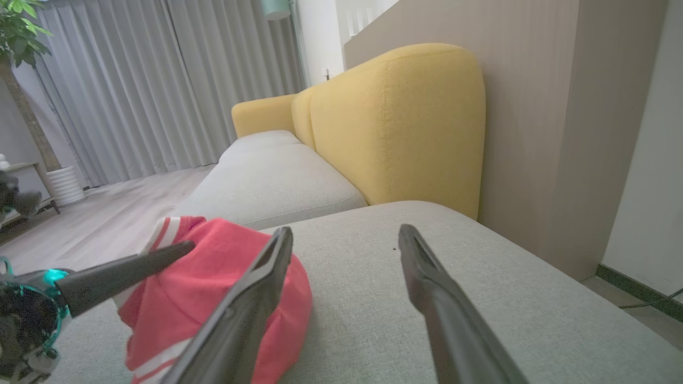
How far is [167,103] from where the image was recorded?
3059 millimetres

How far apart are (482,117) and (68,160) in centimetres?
403.3

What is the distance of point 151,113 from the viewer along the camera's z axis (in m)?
3.047

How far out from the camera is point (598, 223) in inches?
25.02

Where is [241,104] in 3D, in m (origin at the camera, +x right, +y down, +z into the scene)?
(-1.020, -1.101, 2.653)

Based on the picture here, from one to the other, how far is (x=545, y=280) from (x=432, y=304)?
1.023ft

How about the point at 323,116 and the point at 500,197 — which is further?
the point at 323,116

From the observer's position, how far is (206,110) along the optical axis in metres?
3.214

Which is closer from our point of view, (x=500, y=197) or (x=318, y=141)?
(x=500, y=197)

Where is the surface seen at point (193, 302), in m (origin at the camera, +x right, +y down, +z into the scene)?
(-0.102, 0.061, 0.179)

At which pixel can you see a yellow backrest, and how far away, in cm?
(395, 122), 61.9 cm

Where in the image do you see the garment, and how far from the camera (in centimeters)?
(213,272), 19.0 centimeters

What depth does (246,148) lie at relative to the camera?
1699mm

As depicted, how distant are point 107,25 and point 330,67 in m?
2.620

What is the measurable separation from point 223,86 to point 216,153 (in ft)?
2.750

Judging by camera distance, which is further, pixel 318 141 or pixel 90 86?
pixel 90 86

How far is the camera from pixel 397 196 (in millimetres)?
696

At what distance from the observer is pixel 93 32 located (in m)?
2.621

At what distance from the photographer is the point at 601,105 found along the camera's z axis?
47.2 cm
